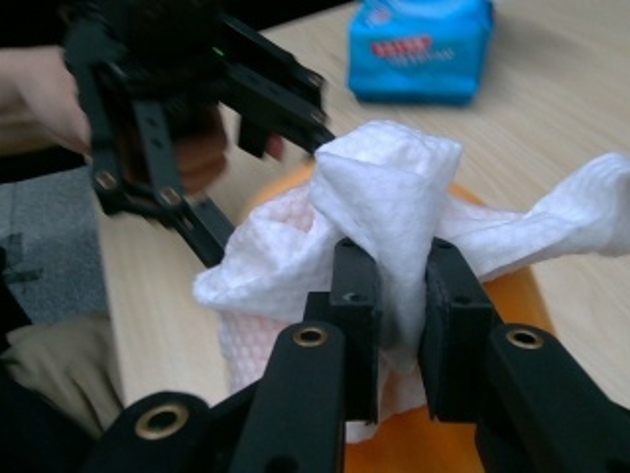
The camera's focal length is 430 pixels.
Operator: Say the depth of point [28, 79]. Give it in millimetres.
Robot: 245
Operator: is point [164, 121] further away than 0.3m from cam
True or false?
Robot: False
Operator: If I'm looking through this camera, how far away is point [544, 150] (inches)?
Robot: 12.2
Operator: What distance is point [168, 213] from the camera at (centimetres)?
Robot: 16.1
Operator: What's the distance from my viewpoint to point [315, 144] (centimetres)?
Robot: 19.6
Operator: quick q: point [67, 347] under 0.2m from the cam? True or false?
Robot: False
